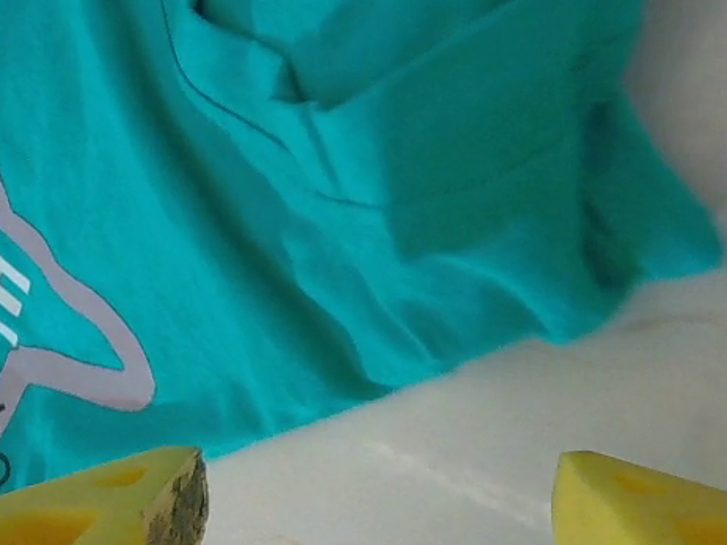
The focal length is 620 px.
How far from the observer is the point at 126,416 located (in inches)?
7.14

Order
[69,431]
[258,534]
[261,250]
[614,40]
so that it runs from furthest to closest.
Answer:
[69,431] > [258,534] > [261,250] > [614,40]

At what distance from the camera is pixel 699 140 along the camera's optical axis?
103 mm

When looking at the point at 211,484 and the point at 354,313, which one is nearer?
the point at 354,313

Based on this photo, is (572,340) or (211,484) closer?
(572,340)

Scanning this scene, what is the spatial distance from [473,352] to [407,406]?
0.088 feet

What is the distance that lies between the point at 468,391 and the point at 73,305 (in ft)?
0.392

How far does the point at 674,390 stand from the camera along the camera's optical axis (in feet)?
0.355

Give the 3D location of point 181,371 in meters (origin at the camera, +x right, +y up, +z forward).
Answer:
(-0.048, -0.026, 0.163)

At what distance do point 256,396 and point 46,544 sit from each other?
0.077 meters

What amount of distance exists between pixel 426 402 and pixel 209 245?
0.061m

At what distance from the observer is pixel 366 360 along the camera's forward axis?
13.4 cm

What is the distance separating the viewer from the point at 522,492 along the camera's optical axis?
0.126m

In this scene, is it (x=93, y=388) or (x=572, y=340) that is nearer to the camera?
(x=572, y=340)

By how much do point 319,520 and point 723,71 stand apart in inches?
5.18

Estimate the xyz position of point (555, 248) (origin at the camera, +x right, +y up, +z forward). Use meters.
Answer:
(0.032, 0.004, 0.101)

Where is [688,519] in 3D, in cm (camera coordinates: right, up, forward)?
(3.7, -2.8, 7.1)

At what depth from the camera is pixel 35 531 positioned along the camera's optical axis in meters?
0.073

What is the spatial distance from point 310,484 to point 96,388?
76mm

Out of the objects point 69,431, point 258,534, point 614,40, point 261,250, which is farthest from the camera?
point 69,431

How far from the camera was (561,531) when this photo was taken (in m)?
0.092

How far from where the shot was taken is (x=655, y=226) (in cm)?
10.0

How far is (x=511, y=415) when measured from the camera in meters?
0.126
